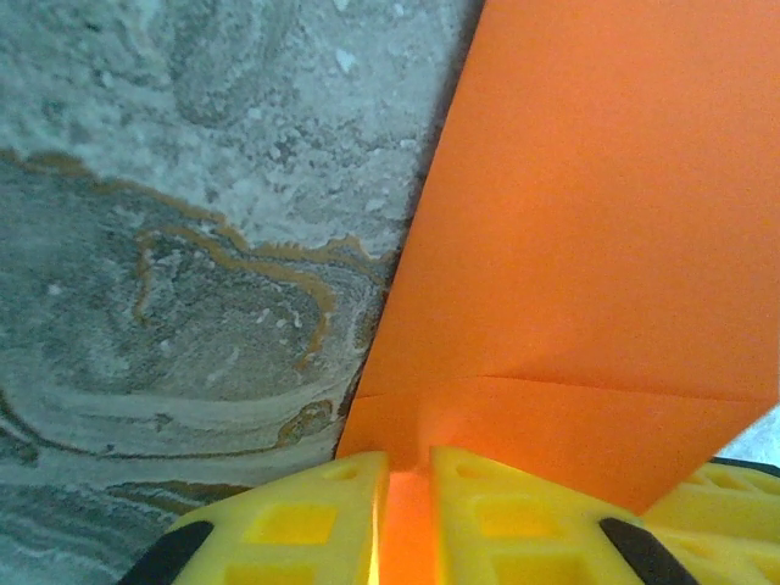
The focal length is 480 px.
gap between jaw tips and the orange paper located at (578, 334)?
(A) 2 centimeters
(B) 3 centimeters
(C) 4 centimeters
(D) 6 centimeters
C
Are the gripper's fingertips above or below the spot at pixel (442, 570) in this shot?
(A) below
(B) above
B
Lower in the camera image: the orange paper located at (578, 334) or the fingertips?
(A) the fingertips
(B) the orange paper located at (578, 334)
A
